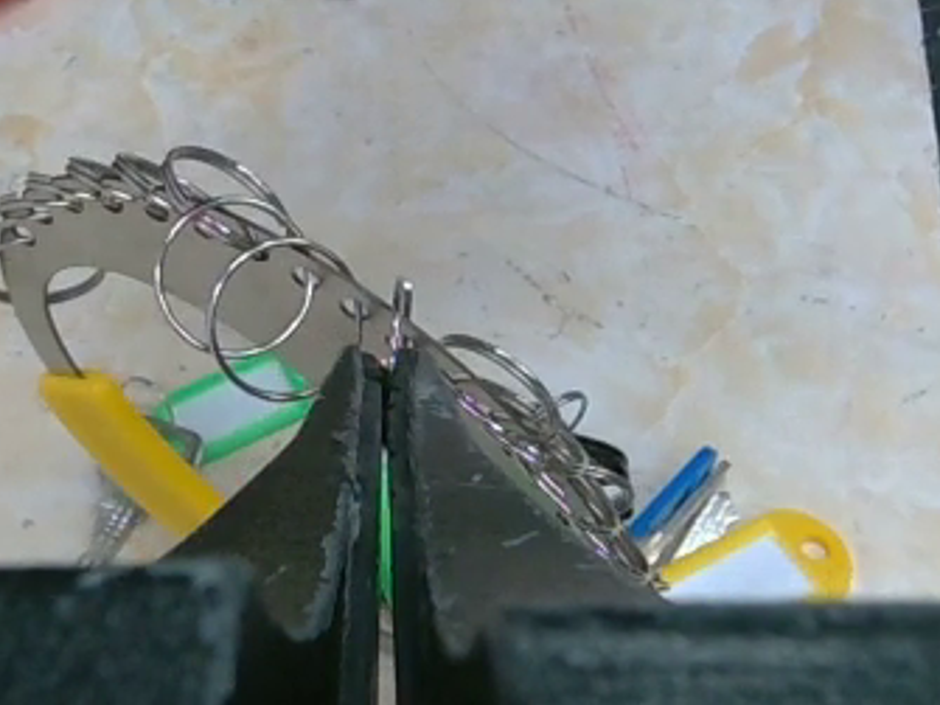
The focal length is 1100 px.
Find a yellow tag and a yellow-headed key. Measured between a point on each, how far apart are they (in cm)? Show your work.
Yellow tag: pixel (784, 554), depth ≈ 22.5 cm
Yellow-headed key: pixel (94, 408), depth ≈ 19.6 cm
Gap across the image ≈ 13.9 cm
Depth gap = 22.5 − 19.6 = 2.9 cm
Straight-line distance = √(gap across the image² + depth gap²) = √(13.9² + 2.9²) = 14.2 cm
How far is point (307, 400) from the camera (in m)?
0.266
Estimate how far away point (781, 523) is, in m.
0.229
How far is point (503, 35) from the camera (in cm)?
35.0
